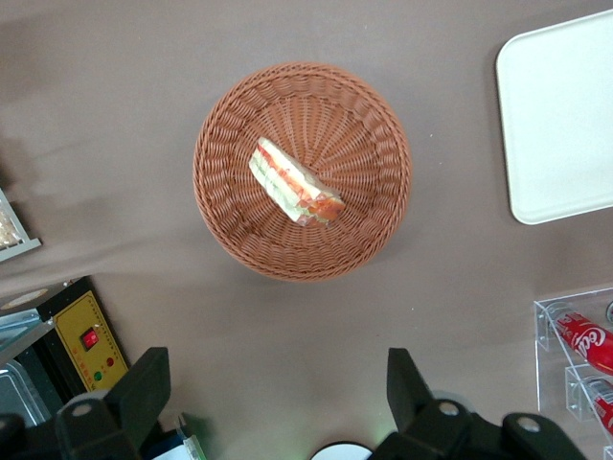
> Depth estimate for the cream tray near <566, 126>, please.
20.6 in.
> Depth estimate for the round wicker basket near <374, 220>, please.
21.2 in.
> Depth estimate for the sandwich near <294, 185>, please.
17.6 in.
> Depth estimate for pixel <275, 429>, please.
26.8 in.
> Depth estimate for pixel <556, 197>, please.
21.7 in.
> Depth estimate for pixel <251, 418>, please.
26.6 in.
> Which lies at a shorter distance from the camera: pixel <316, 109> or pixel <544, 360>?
Pixel <316, 109>.
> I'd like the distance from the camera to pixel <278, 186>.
18.2 in.
